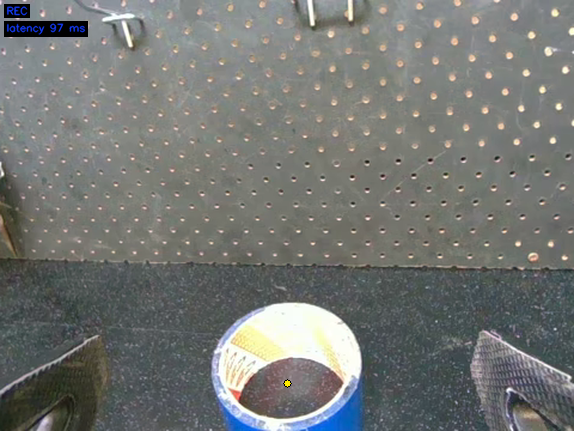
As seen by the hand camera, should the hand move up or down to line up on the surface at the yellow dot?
down

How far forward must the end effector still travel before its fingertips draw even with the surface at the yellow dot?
approx. 4.4 inches

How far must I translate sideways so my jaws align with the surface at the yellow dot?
0.2 inches to the left

